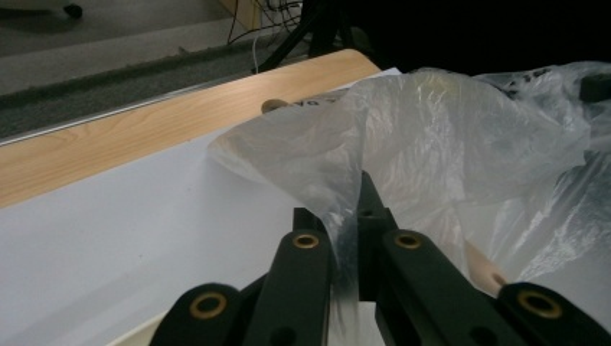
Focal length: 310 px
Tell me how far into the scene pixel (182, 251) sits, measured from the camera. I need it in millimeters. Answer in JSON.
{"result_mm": 305}
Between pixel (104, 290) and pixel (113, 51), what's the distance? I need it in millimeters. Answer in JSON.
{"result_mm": 1384}
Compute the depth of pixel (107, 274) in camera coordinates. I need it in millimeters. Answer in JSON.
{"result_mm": 279}
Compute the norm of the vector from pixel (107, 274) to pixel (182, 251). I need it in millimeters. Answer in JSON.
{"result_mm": 65}
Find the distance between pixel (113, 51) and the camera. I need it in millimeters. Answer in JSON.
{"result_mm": 1324}
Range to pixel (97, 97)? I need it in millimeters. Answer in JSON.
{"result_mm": 1165}
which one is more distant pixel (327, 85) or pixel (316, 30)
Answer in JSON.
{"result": "pixel (316, 30)"}
